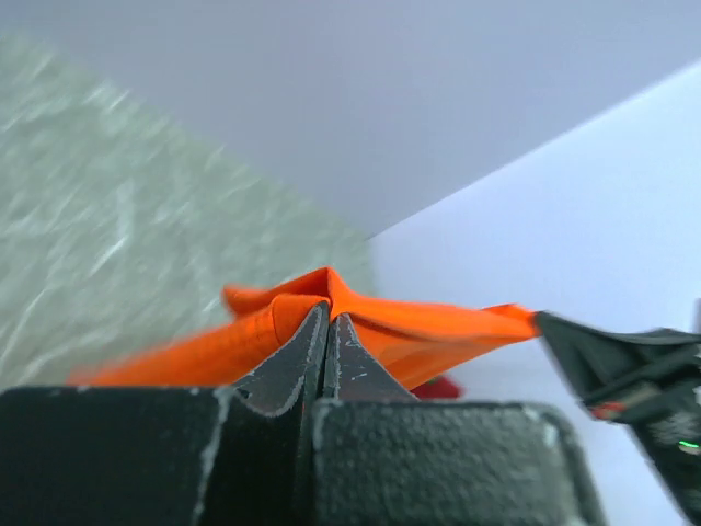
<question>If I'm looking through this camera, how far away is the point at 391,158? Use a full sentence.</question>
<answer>The distance between the lens and the point at 391,158 is 91.0 centimetres.</answer>
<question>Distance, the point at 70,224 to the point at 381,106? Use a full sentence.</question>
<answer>The segment joining the point at 70,224 and the point at 381,106 has a length of 53.6 centimetres.</answer>
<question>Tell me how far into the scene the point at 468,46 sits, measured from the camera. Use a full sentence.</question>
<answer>Seen from the camera, the point at 468,46 lies at a depth of 70.2 centimetres.</answer>
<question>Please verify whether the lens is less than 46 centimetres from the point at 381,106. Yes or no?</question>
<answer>no</answer>
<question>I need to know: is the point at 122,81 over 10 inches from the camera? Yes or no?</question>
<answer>yes</answer>
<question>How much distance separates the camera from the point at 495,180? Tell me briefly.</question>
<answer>The point at 495,180 is at a depth of 100.3 centimetres.</answer>
